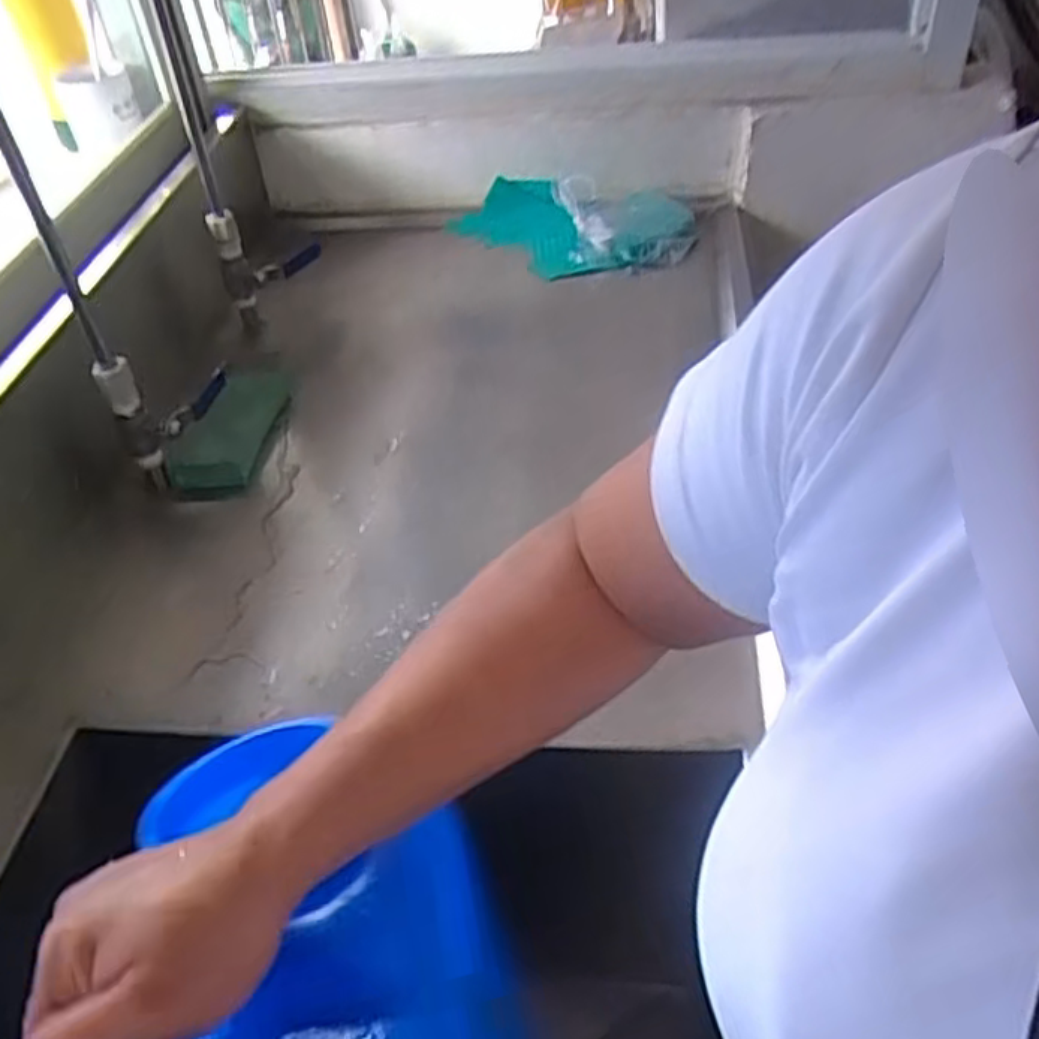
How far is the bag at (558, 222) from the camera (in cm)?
113.1
